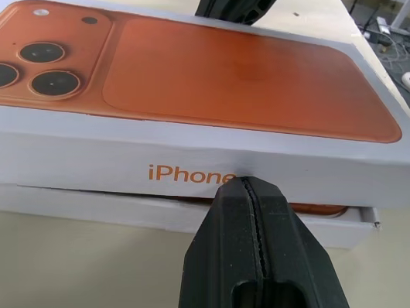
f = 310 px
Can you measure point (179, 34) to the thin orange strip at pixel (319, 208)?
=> about 96 millimeters
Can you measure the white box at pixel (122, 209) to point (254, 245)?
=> about 63 millimeters
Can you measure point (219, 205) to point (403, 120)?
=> about 88 millimeters
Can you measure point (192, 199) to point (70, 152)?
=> about 43 millimeters
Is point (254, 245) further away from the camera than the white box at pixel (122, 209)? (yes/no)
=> no
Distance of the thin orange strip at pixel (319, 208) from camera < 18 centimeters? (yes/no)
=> yes
